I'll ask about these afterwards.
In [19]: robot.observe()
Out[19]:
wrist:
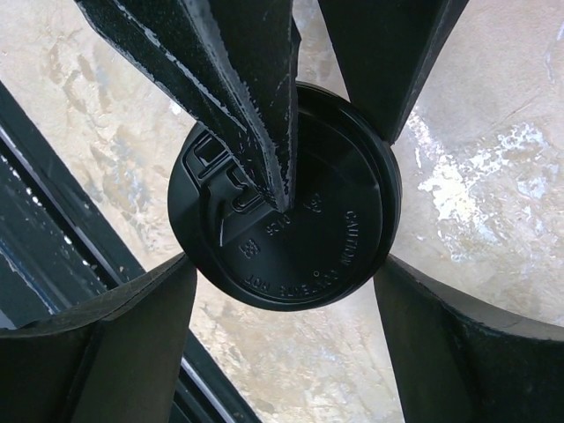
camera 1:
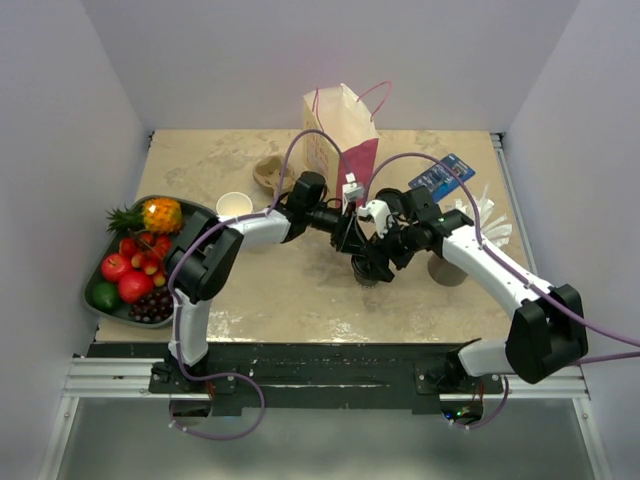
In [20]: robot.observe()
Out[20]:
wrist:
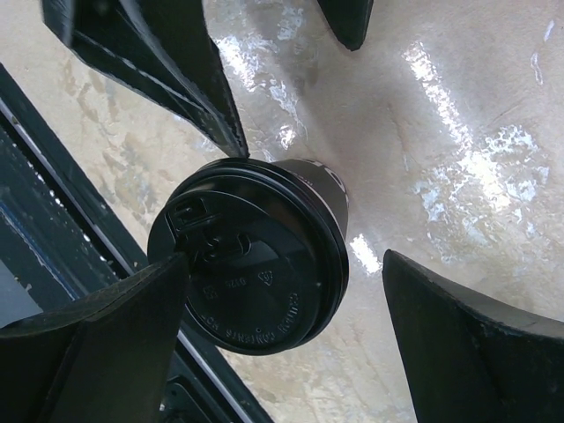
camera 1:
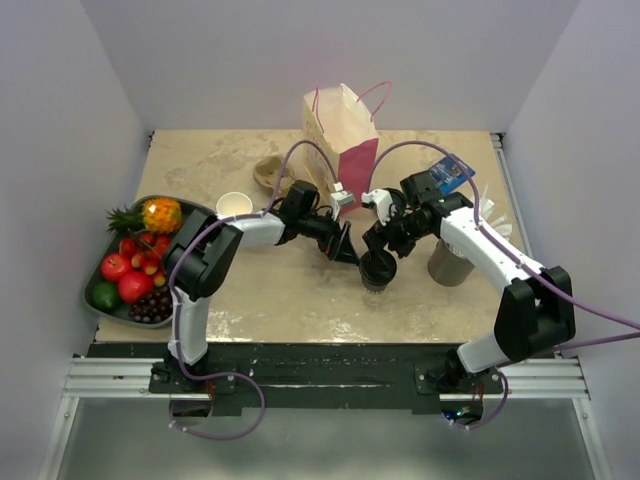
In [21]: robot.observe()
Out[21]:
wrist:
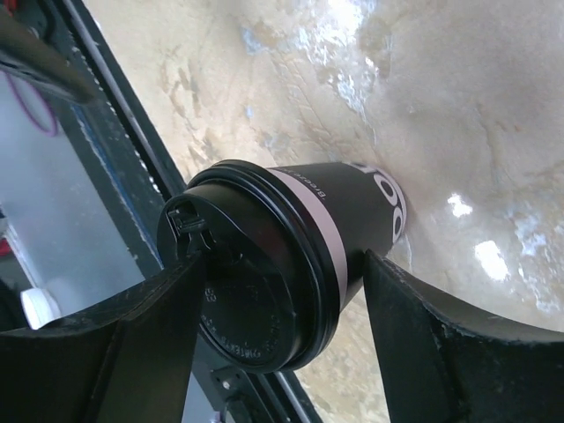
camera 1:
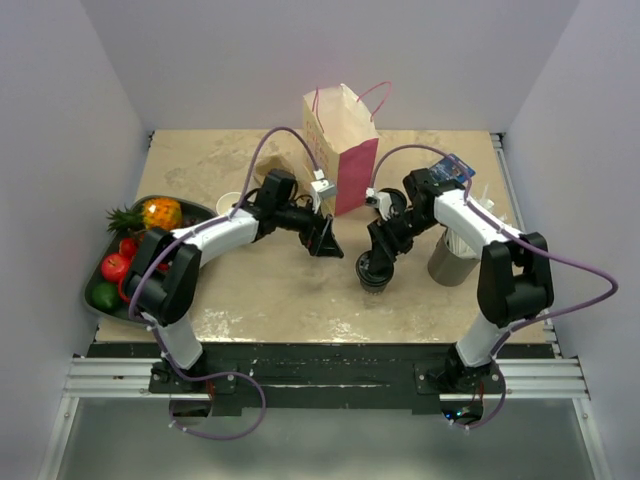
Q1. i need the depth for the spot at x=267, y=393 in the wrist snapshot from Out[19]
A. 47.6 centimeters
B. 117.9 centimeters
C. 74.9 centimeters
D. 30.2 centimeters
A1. D

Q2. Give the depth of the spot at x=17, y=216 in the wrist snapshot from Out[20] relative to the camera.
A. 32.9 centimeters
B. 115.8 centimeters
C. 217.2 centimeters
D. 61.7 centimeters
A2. A

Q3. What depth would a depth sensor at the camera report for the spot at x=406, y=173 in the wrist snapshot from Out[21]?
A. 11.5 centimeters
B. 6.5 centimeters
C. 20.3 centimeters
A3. C

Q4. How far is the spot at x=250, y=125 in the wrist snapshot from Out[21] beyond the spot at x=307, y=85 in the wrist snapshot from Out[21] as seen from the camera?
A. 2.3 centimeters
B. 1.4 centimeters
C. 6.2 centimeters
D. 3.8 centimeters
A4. D

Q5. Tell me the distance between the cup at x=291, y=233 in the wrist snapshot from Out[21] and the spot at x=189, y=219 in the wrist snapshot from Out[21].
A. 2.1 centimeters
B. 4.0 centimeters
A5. B

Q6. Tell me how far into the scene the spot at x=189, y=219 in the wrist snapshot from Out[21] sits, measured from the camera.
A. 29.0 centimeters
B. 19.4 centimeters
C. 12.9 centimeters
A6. C

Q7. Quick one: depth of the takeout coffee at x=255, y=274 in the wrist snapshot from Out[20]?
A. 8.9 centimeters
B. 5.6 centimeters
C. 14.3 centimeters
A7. C

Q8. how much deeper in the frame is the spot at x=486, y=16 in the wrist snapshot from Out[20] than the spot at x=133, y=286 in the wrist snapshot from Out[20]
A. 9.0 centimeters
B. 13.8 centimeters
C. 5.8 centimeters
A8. A

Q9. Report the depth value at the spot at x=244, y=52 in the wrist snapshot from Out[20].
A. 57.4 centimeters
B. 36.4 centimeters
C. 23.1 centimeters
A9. C

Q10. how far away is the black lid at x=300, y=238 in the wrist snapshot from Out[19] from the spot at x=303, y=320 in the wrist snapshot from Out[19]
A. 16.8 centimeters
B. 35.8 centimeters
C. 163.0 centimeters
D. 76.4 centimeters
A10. A

